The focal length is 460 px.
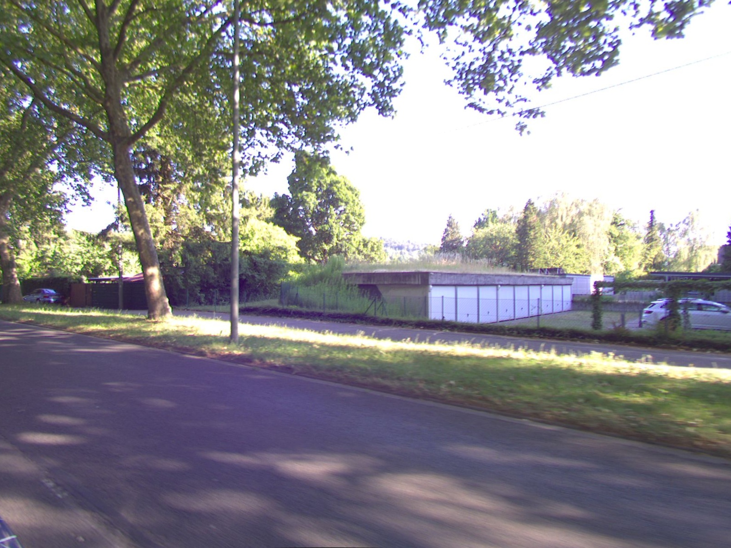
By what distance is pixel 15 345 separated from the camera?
10.1 metres

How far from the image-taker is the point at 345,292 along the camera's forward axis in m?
22.6

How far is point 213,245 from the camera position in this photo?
2439 cm

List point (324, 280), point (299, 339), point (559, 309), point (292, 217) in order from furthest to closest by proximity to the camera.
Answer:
point (292, 217) → point (559, 309) → point (324, 280) → point (299, 339)

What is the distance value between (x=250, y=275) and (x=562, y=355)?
73.7 feet

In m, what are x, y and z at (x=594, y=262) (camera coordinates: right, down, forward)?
(33.31, -1.60, 69.57)

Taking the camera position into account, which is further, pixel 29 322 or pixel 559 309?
pixel 559 309

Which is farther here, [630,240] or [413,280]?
[630,240]

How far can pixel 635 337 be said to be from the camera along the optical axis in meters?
12.2

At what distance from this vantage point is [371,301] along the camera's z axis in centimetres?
1930

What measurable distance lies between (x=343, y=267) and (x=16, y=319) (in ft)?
50.6

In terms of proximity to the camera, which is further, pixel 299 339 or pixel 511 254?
pixel 511 254

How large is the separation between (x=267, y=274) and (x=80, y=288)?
14.6 m

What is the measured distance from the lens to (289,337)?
1118 cm

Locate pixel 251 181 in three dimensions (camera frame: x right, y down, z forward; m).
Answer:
(-7.33, -5.77, 28.79)

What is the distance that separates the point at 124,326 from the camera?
12.6 metres

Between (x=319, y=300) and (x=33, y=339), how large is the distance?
11.7 m

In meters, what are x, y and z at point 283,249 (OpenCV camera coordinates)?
(-5.67, -1.68, 31.17)

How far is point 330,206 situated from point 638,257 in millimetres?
61167

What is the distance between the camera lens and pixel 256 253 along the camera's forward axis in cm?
2982

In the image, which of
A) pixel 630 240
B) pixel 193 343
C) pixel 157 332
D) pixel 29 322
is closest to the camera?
pixel 193 343

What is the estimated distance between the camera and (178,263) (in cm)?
2458

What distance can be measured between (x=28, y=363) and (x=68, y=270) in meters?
36.5
